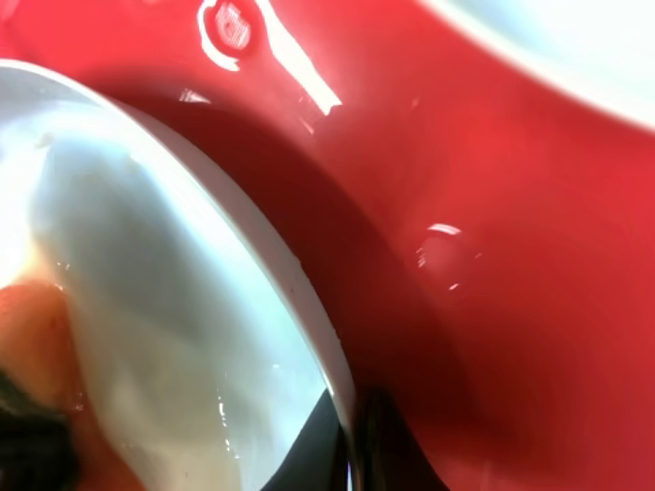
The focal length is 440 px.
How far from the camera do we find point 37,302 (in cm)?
14.6

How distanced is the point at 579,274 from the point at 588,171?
17 millimetres

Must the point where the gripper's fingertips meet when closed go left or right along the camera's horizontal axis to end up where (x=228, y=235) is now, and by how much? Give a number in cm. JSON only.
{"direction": "left", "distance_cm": 2.9}

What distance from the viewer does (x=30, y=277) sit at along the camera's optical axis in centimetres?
15.7

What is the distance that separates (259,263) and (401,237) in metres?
0.032

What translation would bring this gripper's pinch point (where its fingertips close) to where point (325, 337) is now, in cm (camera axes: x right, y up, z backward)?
(-0.6, 1.5, -0.1)

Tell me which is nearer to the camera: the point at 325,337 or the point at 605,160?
the point at 605,160

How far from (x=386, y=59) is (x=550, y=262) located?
45 mm

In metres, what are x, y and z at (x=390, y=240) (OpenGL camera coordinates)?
(0.013, 0.001, -0.086)

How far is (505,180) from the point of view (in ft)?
0.237

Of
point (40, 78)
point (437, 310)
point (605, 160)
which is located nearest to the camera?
point (605, 160)

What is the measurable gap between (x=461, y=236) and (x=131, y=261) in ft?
0.302

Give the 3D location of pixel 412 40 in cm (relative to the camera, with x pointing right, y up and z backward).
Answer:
(1.5, 3.5, -7.5)

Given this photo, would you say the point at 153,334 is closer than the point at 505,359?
No

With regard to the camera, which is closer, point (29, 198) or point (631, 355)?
point (631, 355)

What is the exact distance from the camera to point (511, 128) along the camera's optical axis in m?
0.070

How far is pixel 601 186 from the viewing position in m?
0.065

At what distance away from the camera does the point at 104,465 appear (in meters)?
0.149

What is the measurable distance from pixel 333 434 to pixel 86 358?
10.9cm

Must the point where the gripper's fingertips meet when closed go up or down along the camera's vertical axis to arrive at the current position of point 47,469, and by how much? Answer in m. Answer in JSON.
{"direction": "down", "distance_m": 0.035}

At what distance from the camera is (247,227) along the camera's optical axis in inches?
3.90

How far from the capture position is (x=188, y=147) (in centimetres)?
10.7

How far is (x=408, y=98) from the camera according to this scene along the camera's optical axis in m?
0.078

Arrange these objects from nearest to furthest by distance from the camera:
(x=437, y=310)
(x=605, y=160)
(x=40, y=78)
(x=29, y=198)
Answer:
(x=605, y=160)
(x=437, y=310)
(x=40, y=78)
(x=29, y=198)

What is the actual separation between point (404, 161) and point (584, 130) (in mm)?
30

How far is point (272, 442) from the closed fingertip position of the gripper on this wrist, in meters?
0.032

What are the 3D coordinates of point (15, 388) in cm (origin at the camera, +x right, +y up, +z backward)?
(-9.0, -4.1, -13.4)
